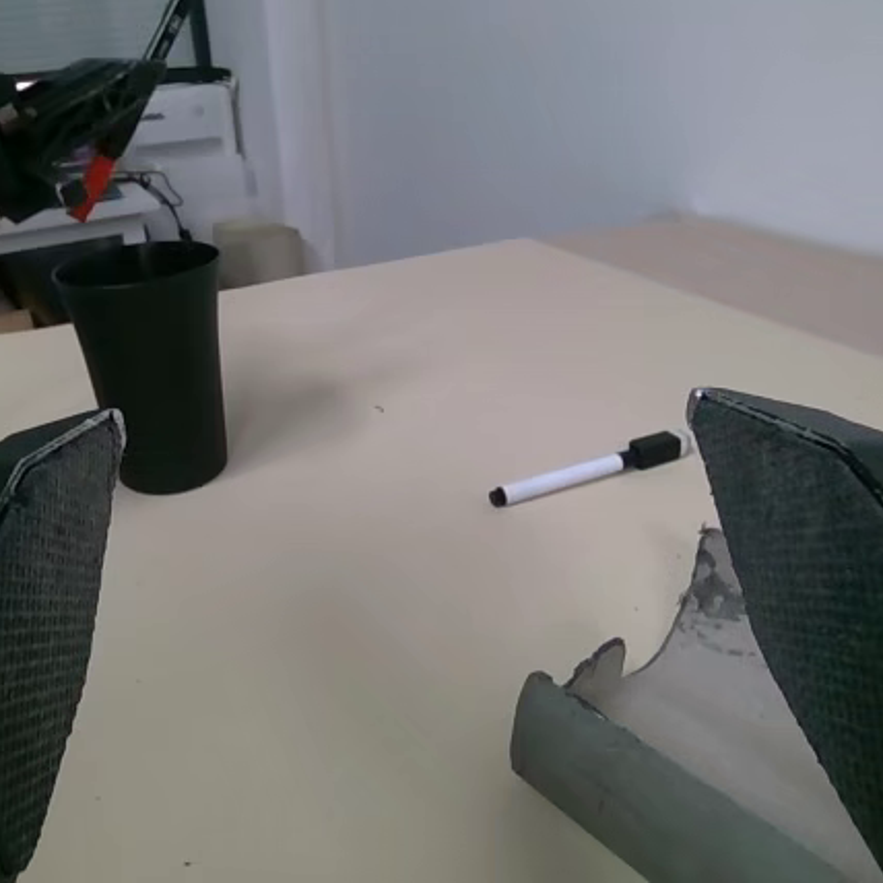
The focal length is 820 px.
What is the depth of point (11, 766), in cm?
6.6
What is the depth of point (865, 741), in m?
0.069
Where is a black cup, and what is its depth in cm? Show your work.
Location: (157, 393)
Endpoints: (89, 371), (219, 365)
Apparent size = sqrt((219 - 89)^2 + (371 - 365)^2) = 130 px
Physical size: about 6.0 cm
Depth = focal length * physical size / apparent size = 820 * 6.0 / 130 = 37.8 cm
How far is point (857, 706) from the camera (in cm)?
7.0
